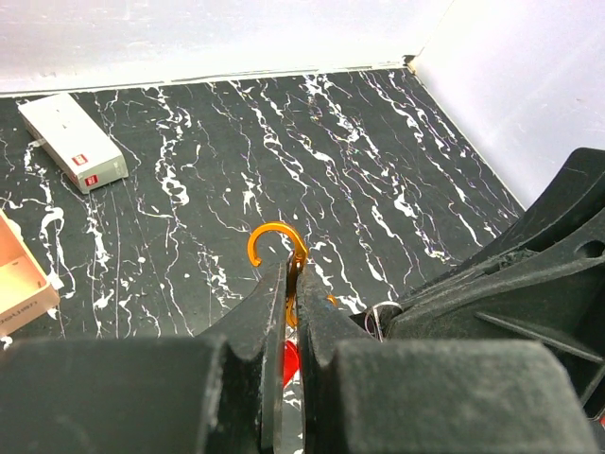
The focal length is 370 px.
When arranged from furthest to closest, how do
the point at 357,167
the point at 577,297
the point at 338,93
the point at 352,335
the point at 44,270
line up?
1. the point at 338,93
2. the point at 357,167
3. the point at 44,270
4. the point at 577,297
5. the point at 352,335

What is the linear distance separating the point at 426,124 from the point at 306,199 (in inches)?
12.75

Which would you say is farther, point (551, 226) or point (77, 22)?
point (77, 22)

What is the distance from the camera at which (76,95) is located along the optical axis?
18.39 inches

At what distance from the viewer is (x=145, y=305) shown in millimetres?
360

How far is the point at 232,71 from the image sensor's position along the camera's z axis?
57.9 cm

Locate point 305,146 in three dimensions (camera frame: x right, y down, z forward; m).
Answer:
(0.015, -0.122, 0.545)

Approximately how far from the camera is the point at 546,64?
0.597 metres

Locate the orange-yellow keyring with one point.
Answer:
(277, 226)

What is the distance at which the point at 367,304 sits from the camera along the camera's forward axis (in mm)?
437

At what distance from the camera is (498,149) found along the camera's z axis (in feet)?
2.289

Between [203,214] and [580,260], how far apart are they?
0.368 meters

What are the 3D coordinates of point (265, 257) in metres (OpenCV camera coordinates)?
(-0.035, 0.033, 0.428)

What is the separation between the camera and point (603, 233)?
134mm

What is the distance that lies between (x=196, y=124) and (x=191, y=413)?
0.513 metres

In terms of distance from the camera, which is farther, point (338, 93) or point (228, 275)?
point (338, 93)

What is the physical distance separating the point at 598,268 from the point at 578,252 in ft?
0.036

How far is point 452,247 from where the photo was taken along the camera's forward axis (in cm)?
52.8
